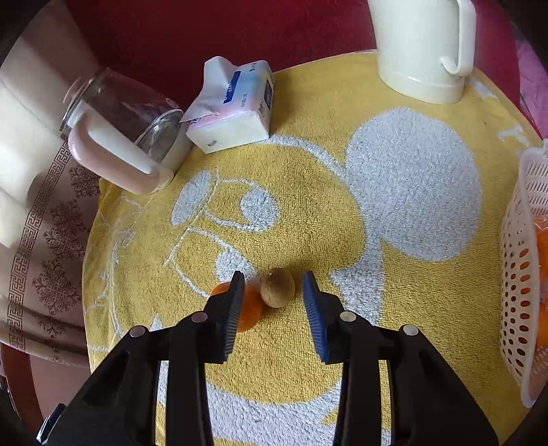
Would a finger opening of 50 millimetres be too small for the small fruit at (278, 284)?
No.

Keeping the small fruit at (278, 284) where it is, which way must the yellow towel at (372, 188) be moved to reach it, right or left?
Left.

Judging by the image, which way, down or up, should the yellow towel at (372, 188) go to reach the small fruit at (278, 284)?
Down.

